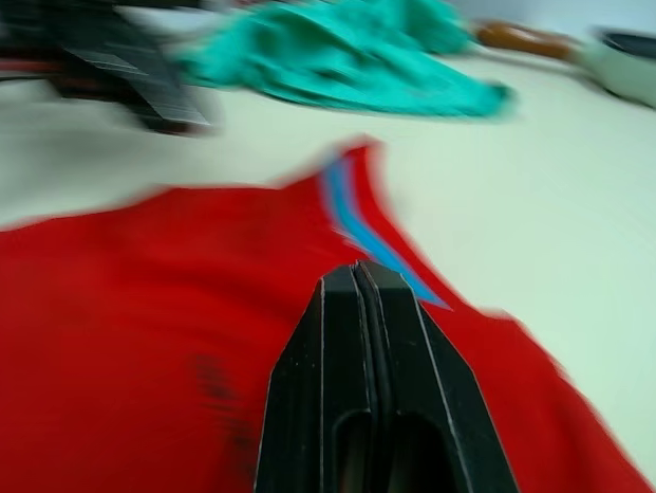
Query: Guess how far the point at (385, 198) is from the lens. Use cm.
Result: 23.0 cm
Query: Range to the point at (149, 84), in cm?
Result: 14.8 cm
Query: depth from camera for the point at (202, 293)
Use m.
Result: 0.142 m
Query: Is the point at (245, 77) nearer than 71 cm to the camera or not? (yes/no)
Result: Yes
